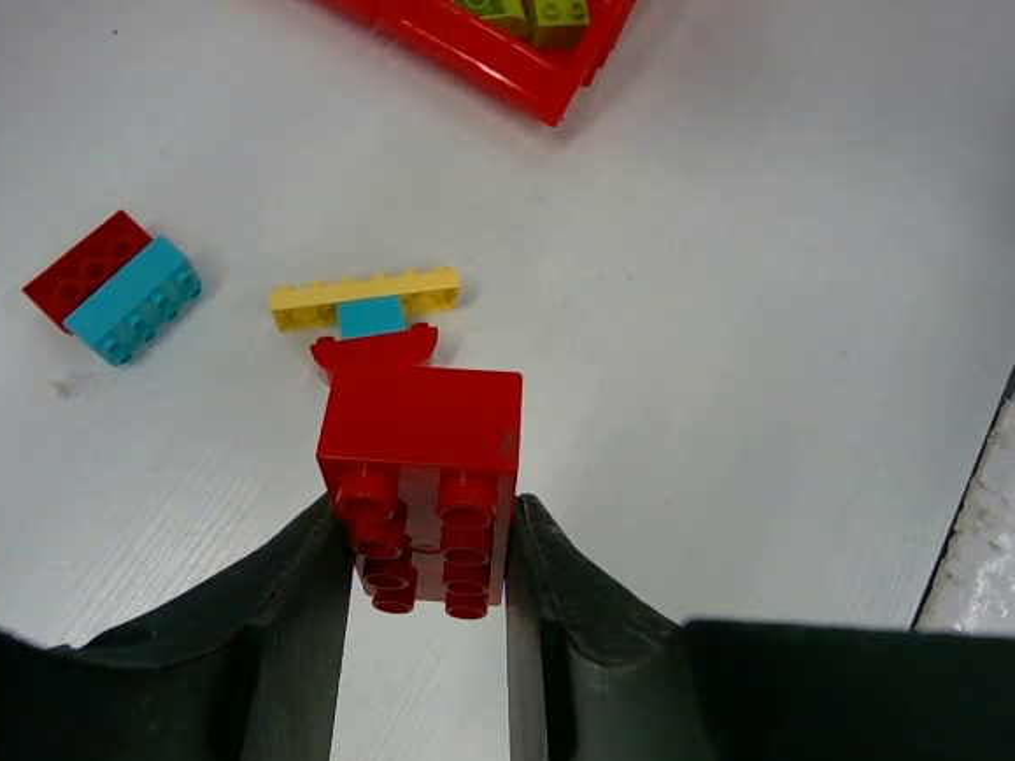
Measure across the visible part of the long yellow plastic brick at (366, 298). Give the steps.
Actual span ≈ 9.3 cm
Endpoints: (273, 311), (460, 286)
Apparent span = √((460 - 273)² + (311 - 286)²) = 189 px
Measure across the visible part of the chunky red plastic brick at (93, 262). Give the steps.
Actual span ≈ 6.2 cm
Endpoints: (45, 311), (134, 222)
Apparent span = √((134 - 45)² + (311 - 222)²) = 126 px
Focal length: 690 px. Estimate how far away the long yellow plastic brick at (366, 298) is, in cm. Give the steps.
Depth = focal length · actual span / apparent span = 690 · 9.3 / 189 = 34.0 cm
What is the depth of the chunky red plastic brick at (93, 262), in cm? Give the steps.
Depth = focal length · actual span / apparent span = 690 · 6.2 / 126 = 34.0 cm
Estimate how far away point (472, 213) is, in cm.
38.7
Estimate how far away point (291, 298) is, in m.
0.335
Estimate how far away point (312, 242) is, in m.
0.374
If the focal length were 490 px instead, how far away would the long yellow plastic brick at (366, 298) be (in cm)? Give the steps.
Depth = focal length · actual span / apparent span = 490 · 9.3 / 189 = 24.1 cm
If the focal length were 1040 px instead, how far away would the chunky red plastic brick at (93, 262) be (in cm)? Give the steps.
Depth = focal length · actual span / apparent span = 1040 · 6.2 / 126 = 51.2 cm
